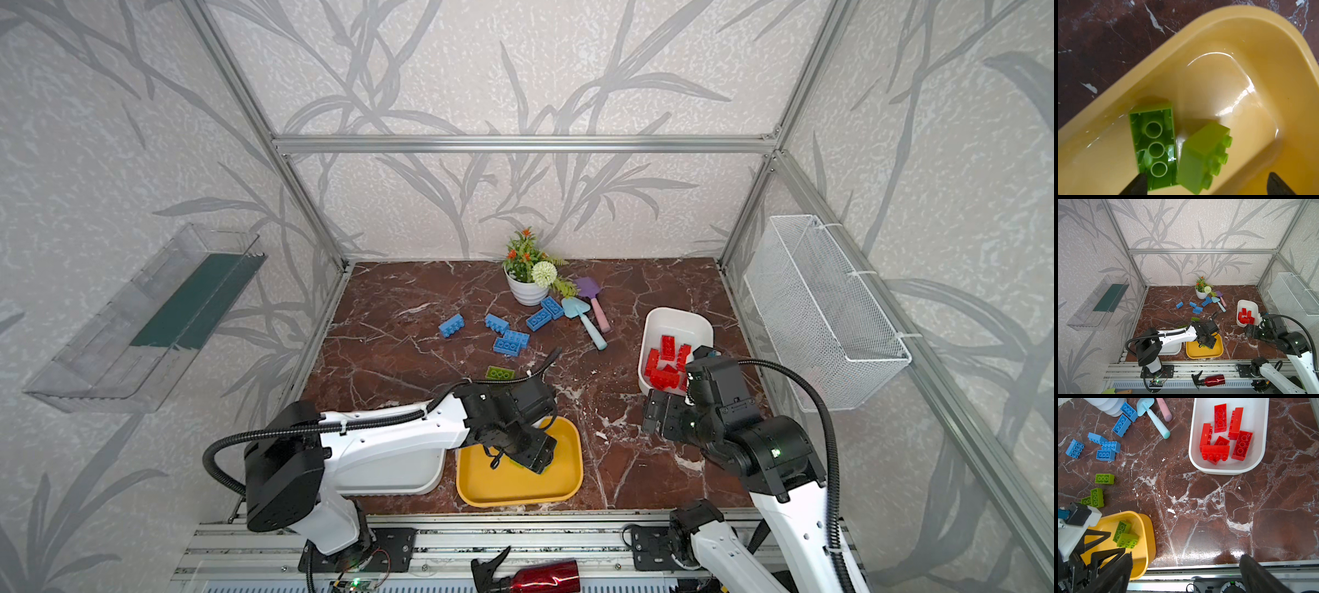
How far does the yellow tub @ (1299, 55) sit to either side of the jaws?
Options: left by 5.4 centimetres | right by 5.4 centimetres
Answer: right by 5.4 centimetres
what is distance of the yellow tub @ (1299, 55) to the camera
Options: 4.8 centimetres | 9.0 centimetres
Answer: 9.0 centimetres
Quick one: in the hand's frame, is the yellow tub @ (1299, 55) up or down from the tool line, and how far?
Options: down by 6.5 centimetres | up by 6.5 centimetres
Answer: up by 6.5 centimetres
